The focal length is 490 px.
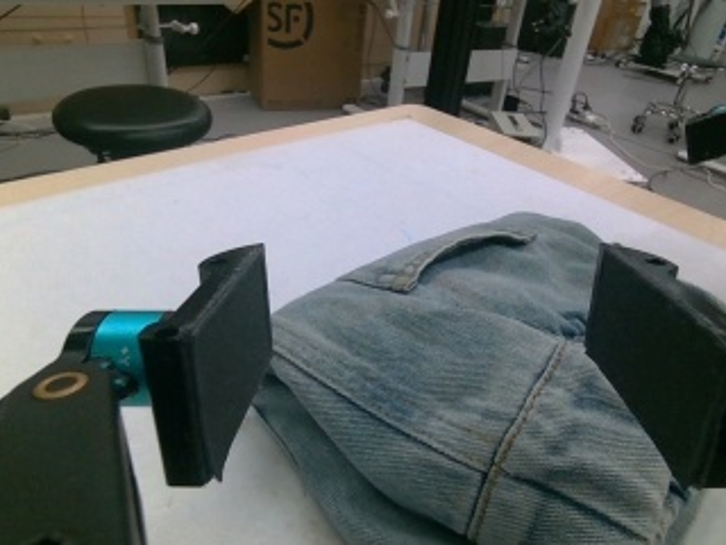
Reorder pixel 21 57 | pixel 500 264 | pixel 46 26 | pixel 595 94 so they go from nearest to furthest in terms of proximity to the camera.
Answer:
pixel 500 264
pixel 21 57
pixel 46 26
pixel 595 94

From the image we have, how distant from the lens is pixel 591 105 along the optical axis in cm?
317.6

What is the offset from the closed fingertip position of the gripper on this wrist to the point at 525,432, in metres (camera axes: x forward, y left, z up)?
(0.035, -0.034, -0.046)

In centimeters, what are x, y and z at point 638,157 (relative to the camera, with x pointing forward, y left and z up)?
(242.0, -139.6, 58.1)

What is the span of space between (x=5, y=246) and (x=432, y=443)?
277mm

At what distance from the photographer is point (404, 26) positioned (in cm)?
212.2

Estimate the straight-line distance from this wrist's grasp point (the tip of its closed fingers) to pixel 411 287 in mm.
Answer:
96

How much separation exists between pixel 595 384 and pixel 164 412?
0.137m

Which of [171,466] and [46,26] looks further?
[46,26]

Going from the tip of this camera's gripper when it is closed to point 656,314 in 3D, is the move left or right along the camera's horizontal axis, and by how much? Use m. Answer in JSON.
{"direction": "right", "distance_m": 0.035}

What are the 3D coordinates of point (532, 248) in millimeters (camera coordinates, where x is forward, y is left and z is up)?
(248, -87, 12)

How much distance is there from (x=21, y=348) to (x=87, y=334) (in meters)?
0.189

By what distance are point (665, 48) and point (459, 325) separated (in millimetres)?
4227

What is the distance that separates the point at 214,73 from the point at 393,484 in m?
2.750

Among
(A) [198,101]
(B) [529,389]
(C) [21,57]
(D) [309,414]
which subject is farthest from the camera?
(C) [21,57]

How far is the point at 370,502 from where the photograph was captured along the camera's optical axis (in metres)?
0.162

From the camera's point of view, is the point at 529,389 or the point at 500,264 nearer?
the point at 529,389

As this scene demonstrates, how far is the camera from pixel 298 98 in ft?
8.433

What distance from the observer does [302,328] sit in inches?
7.32

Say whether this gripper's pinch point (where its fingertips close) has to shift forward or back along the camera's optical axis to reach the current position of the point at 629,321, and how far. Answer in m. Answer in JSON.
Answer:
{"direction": "back", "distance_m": 0.021}

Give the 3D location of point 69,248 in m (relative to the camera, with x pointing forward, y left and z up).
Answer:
(0.295, 0.172, 0.014)

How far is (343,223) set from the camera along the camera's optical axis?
0.350m

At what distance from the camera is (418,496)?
0.148 m

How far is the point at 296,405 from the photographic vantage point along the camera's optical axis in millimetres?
184

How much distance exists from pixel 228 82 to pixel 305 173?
8.142 ft

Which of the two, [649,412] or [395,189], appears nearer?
[649,412]

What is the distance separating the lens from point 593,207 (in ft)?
1.353
